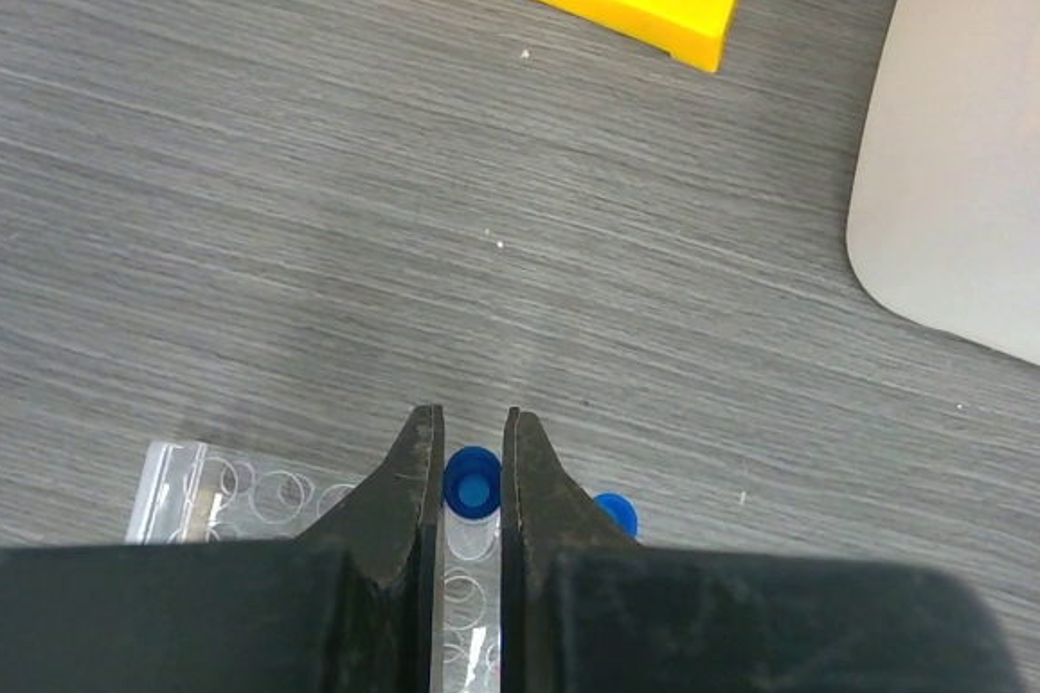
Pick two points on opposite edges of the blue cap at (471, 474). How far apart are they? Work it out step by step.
True size ≈ 1.3 cm
Opposite edges: (471, 447), (471, 519)
Size in pixels = 519 - 447 = 72 px
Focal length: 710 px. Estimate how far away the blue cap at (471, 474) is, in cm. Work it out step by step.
Depth = focal length · true size / size in pixels = 710 · 1.3 / 72 = 12.8 cm
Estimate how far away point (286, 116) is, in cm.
24.8
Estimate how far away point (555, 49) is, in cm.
25.7
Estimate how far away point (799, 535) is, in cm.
24.0
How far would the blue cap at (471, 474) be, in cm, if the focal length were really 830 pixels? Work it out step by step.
Depth = focal length · true size / size in pixels = 830 · 1.3 / 72 = 15.0 cm
